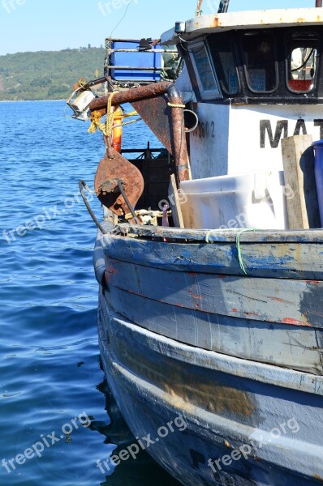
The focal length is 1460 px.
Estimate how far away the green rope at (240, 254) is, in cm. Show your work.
Edges: (255, 228), (244, 274)
Actual size ~ 26.4 cm
Size in the image = sqrt((255 - 244)**2 + (274 - 228)**2) = 47 px
Depth = focal length * actual size / size in the image = 1460 * 26.4 / 47 = 820.1 cm
